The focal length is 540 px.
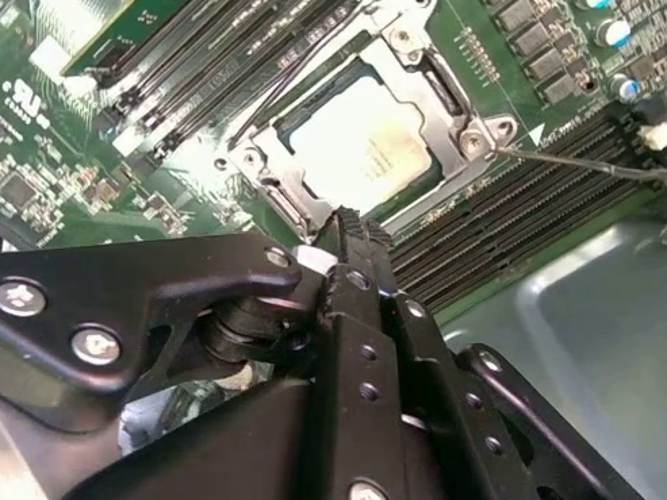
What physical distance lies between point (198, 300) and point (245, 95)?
123 millimetres

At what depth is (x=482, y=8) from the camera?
0.19m

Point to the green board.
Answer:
[533,34]

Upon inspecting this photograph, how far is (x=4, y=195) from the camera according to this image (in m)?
0.22

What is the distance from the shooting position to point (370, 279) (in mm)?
131

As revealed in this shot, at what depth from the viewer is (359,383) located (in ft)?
0.27

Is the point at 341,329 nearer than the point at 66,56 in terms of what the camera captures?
Yes

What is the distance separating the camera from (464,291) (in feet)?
0.78

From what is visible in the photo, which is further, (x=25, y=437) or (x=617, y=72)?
(x=617, y=72)

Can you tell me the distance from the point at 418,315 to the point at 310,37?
0.371 ft

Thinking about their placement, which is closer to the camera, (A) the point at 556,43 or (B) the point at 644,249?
(A) the point at 556,43

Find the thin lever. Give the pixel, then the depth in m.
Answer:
[587,164], 0.208 m

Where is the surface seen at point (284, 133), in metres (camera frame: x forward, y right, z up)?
(0.201, -0.018, 0.043)

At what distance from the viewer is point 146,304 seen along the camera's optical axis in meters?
0.08

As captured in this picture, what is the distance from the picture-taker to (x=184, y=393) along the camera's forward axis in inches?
11.09

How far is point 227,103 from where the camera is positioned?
199mm

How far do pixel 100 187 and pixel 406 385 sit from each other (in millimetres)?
163

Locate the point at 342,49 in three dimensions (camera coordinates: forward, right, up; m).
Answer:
(0.191, 0.003, 0.070)

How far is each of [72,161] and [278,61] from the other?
0.09 meters

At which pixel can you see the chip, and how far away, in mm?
(359,147), 201 mm
